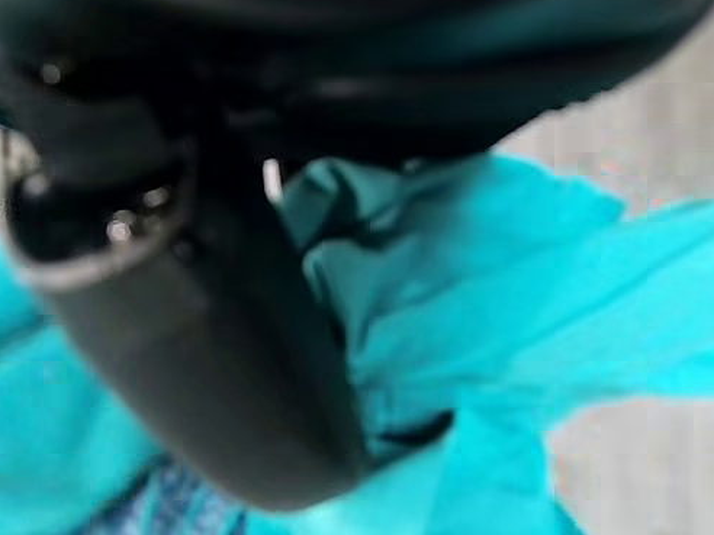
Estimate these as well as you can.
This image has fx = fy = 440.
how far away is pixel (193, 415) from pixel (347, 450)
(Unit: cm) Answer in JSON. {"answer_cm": 3.3}
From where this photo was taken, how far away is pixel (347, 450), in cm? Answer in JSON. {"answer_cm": 9.1}
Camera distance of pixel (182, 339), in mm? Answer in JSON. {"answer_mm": 66}
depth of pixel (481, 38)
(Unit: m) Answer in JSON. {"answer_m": 0.067}
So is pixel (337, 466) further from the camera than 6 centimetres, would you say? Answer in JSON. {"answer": true}
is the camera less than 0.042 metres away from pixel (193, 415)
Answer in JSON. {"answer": false}
